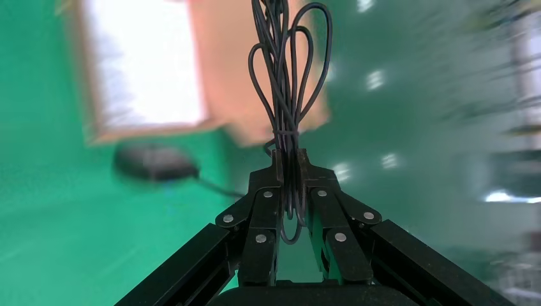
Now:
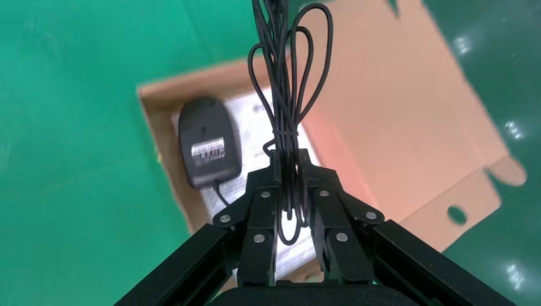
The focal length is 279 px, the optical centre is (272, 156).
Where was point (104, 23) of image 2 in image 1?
out of view
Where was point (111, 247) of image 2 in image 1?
[37, 40]
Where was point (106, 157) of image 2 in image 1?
out of view
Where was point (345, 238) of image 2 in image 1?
on the gripper
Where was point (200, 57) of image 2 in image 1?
out of view
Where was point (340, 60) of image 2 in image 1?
out of view
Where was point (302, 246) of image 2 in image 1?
[192, 104]
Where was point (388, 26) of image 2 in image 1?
out of view
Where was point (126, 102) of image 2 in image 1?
out of view
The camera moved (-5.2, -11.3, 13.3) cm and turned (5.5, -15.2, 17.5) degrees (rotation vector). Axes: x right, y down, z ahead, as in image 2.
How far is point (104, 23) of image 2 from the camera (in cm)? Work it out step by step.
Same point in image 1: out of view, so can't triangulate
Estimated depth ≈ 33.2 cm
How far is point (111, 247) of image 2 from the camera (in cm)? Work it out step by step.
Same point in image 1: (37, 40)
Lens distortion: small
Corrected for the turn = (37, 40) rotated by (-5.5, 15.2, -17.5) degrees = (130, 138)
Parallax in y = 138 - 247 = -109 px
Pixels from centre = 138 - 156 = -18 px
Depth = (focal length · move down - pixels from centre · move ahead) / parallax = (279 · (-11.3) - (-18) · 13.3) / (-109) = (-3152.7 - (-239.4)) / (-109) = -2913.3 / (-109) = 26.7 cm
